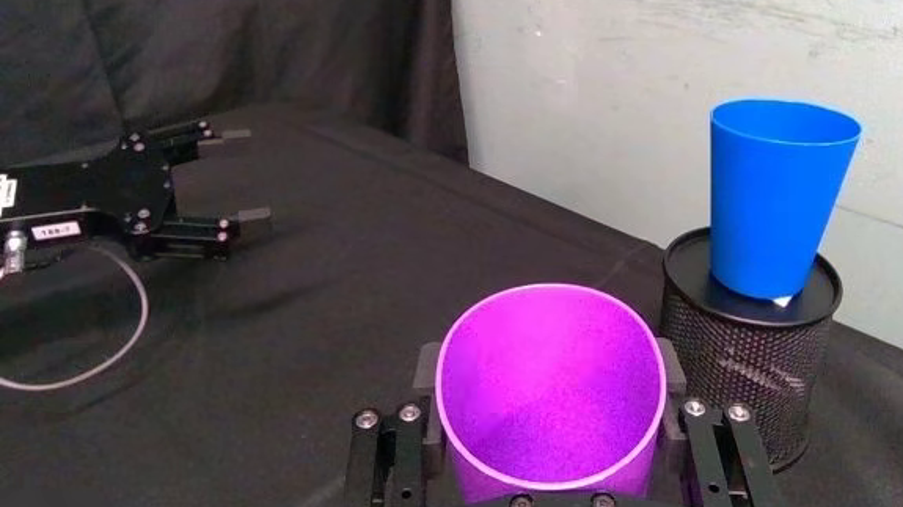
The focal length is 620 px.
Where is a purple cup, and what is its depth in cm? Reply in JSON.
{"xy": [550, 369], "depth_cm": 17.1}
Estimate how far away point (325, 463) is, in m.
0.32
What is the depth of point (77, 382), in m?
0.38
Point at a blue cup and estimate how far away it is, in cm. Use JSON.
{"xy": [779, 153], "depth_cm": 25.0}
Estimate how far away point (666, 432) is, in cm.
13.9
